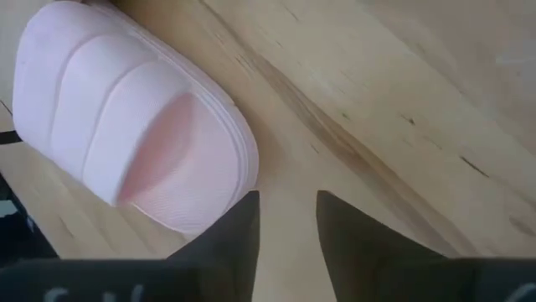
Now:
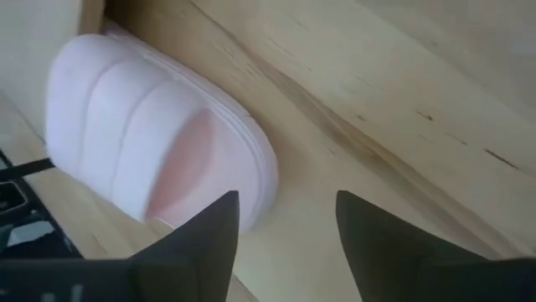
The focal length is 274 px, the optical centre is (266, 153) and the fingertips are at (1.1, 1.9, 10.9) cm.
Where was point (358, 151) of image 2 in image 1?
[339, 149]
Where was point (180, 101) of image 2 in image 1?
[164, 82]
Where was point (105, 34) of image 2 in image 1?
[87, 4]
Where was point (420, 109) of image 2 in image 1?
[403, 112]
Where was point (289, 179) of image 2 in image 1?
[266, 170]
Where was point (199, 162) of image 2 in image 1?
[179, 147]
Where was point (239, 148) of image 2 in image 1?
[220, 136]
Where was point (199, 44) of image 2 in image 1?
[190, 26]
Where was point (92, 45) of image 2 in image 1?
[72, 13]
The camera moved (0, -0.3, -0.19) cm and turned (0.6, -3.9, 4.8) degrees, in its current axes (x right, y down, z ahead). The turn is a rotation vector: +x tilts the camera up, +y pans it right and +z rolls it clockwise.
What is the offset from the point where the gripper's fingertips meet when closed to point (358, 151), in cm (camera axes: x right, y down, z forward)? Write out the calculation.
In image 1: (339, 149)
Lens distortion: small
Corrected for the turn = (339, 149) rotated by (-0.6, 3.9, -4.8) degrees = (359, 145)
Parallax in y = 145 − 151 = -6 px, too small to triangulate
Estimated depth ≈ 13.2 cm
Right of the camera = (x − centre x) × depth / focal length = (358 − 266) × 13.2 / 274 = 4.4 cm
Down from the camera = (y − centre y) × depth / focal length = (151 − 153) × 13.2 / 274 = -0.1 cm
Offset = (right, down, depth) − fingertips = (4.4, -0.1, 13.2) − (1.1, 1.9, 10.9) = (3.3, -2.0, 2.3) cm
If I closed now, would that point be between the fingertips? no
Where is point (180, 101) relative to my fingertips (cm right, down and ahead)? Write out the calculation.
In image 1: (164, 82)
Lens distortion: small
Corrected for the turn = (164, 82) rotated by (-0.6, 3.9, -4.8) degrees = (180, 94)
Parallax in y = 94 − 101 = -7 px, too small to triangulate
Estimated depth ≈ 14.3 cm
Right of the camera = (x − centre x) × depth / focal length = (180 − 266) × 14.3 / 274 = -4.5 cm
Down from the camera = (y − centre y) × depth / focal length = (101 − 153) × 14.3 / 274 = -2.7 cm
Offset = (right, down, depth) − fingertips = (-4.5, -2.7, 14.3) − (1.1, 1.9, 10.9) = (-5.6, -4.6, 3.4) cm
If I closed now, would that point be between the fingertips? no
